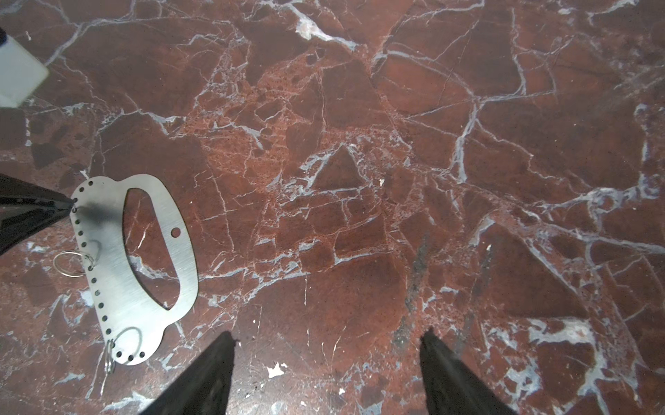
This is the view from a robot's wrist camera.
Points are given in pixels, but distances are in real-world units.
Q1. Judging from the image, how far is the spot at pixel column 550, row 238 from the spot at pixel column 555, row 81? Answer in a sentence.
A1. In the real scene, the spot at pixel column 550, row 238 and the spot at pixel column 555, row 81 are separated by 5.7 inches, point to point.

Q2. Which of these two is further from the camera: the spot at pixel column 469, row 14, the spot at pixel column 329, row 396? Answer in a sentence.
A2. When the spot at pixel column 469, row 14 and the spot at pixel column 329, row 396 are compared by camera distance, the farther is the spot at pixel column 469, row 14.

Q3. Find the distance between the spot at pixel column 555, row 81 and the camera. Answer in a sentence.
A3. In camera coordinates, the spot at pixel column 555, row 81 has a depth of 8.9 inches.

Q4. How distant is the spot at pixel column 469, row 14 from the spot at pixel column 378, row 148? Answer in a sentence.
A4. The spot at pixel column 469, row 14 lies at a distance from the spot at pixel column 378, row 148 of about 6.8 inches.

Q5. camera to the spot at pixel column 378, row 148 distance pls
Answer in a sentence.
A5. The estimated depth of the spot at pixel column 378, row 148 from the camera is 8.4 inches.

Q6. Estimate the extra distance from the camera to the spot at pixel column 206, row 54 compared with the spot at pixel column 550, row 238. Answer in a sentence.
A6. Along the optical axis, the spot at pixel column 206, row 54 is offset behind the spot at pixel column 550, row 238 by 1.3 inches.

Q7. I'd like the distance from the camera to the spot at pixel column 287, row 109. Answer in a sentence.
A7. Seen from the camera, the spot at pixel column 287, row 109 lies at a depth of 8.7 inches.

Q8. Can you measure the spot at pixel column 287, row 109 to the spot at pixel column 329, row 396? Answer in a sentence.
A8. The real-world distance between the spot at pixel column 287, row 109 and the spot at pixel column 329, row 396 is approximately 9.0 inches.

